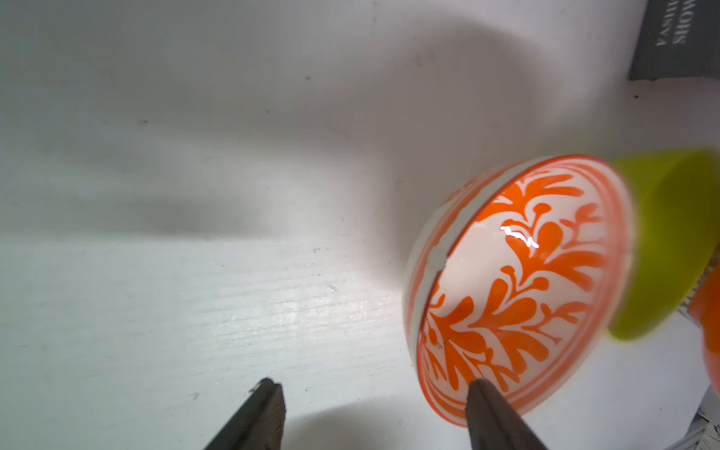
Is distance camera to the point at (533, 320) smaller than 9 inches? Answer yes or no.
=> yes
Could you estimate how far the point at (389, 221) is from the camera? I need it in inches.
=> Its depth is about 6.0 inches.
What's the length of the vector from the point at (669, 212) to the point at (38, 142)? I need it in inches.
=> My estimate is 12.3 inches.
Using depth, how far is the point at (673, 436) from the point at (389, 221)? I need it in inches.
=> They're about 25.9 inches apart.
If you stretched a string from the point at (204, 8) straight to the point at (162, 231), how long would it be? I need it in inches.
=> roughly 2.9 inches
